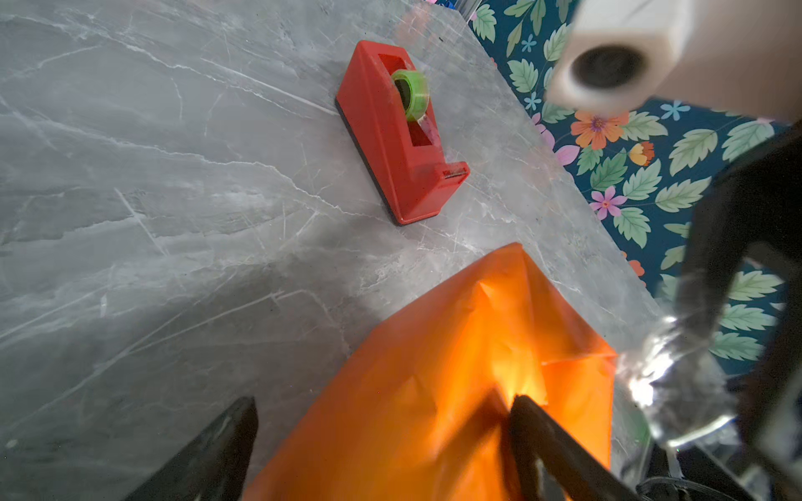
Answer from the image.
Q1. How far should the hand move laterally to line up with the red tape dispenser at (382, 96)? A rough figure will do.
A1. The lateral shift required before the jaws line up with the red tape dispenser is 5 mm left.

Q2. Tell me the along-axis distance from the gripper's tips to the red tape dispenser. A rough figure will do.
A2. Moving straight along its axis, the tool tip reaches the level of the red tape dispenser after 214 mm.

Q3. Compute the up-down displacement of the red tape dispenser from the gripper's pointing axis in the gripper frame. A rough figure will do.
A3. Measured in the wrist cam image, the red tape dispenser's vertical distance from the end effector's aim line is 90 mm up.

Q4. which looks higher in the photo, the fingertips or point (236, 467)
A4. The fingertips are higher in the photo.

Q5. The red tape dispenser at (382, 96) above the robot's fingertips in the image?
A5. Yes.

